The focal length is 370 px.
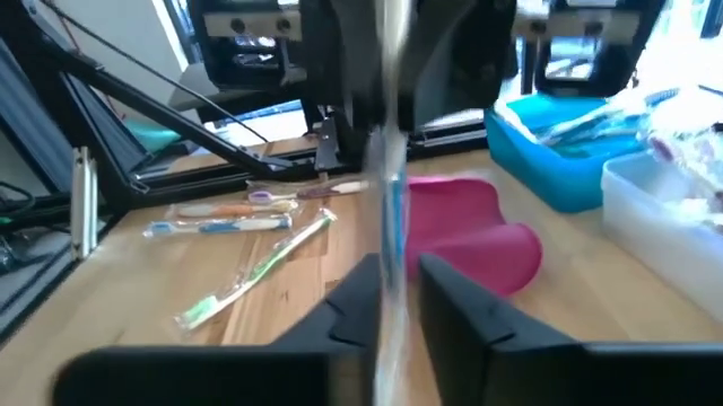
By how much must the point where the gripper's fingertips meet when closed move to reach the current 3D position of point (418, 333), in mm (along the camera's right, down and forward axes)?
(28, 83, 174)

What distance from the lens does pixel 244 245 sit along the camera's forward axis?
0.42m

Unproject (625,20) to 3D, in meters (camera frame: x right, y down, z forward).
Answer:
(0.097, -0.068, 0.136)

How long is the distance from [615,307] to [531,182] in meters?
0.17

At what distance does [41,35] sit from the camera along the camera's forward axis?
0.42 metres

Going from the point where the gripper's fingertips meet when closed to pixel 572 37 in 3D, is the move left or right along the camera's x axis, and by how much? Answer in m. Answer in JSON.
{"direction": "right", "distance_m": 0.071}

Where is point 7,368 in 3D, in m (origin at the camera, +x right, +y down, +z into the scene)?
(-0.318, 0.146, 0.321)

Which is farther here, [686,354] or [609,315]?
[609,315]

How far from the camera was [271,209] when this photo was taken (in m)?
0.47

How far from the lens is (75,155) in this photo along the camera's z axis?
19.33 inches

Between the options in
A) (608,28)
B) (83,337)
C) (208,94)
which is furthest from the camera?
(208,94)

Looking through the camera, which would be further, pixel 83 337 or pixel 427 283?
pixel 83 337

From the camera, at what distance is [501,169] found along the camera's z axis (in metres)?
0.47

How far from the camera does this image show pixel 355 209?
0.45 meters

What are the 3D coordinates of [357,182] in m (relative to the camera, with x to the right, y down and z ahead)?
(-0.015, -0.027, 0.491)

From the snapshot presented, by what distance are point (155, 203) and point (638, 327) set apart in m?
0.59

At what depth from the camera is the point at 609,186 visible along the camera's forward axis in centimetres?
31.3

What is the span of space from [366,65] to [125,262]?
458 mm

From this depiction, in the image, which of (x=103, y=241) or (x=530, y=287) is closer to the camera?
(x=530, y=287)

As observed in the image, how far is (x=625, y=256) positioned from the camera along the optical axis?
313 mm

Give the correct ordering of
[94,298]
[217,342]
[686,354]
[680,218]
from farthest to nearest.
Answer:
[94,298], [217,342], [680,218], [686,354]

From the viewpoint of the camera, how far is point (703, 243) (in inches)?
9.55

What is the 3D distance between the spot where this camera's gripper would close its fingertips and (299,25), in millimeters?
103

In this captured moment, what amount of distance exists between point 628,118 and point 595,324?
23.2cm

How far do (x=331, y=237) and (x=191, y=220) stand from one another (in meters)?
0.21

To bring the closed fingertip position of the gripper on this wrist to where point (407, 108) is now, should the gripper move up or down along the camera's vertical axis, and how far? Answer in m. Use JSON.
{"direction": "up", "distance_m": 0.042}

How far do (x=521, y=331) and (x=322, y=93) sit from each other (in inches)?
4.74
